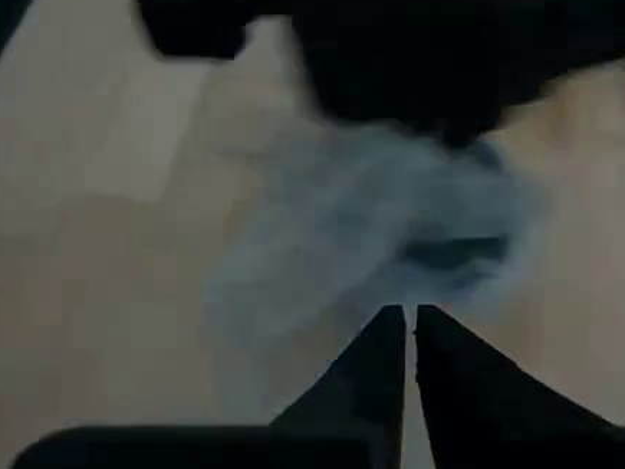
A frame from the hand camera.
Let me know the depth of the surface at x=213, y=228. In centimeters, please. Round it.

About 28 cm from the camera.

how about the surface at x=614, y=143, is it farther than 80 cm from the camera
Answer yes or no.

no

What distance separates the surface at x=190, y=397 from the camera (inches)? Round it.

It's roughly 10 in from the lens.

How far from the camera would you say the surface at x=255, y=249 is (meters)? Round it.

Roughly 0.28 m.

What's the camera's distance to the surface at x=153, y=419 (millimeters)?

About 245 mm.

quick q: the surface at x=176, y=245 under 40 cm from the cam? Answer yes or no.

yes

